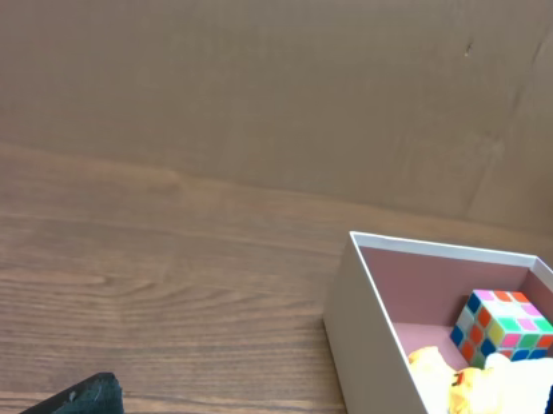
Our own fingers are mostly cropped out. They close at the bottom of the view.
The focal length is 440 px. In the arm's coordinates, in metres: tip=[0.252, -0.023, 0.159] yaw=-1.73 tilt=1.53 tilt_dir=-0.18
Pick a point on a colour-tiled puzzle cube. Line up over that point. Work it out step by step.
Colour-tiled puzzle cube: at (501, 325)
Spot straight below the gripper: below the image
Error right in the image ≈ 0.167 m
Error up in the image ≈ 0.202 m
Image right, in the arm's axes = (cos(yaw), sin(yaw)) = (cos(-1.73), sin(-1.73)) = (-0.159, -0.987)
Image up, in the arm's axes = (-sin(yaw), cos(yaw)) = (0.987, -0.159)
Move = error right × image right + error up × image up = 0.167 × (-0.159, -0.987) + 0.202 × (0.987, -0.159) = (0.173, -0.197) m
New position = tip + move = (0.252, -0.023) + (0.173, -0.197) = (0.425, -0.220) m
Distance to move = √(0.173² + (-0.197)²) = 0.262 m
Lined up before moving (within 0.02 m)? 0.262 ≥ 0.02, so no
